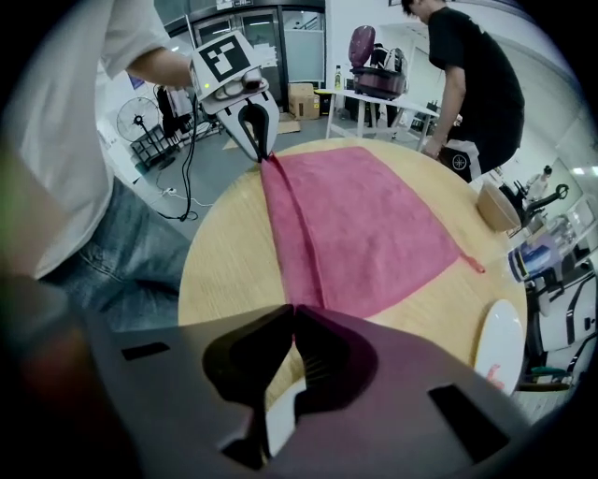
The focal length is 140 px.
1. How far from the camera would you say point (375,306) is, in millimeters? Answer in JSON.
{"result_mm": 111}
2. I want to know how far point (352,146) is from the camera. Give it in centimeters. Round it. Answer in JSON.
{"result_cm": 27}
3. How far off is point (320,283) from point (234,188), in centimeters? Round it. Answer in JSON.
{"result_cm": 20}
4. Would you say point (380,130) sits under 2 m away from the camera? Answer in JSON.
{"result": true}
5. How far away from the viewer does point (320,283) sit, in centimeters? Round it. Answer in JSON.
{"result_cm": 13}
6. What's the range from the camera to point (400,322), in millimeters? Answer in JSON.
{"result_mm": 100}
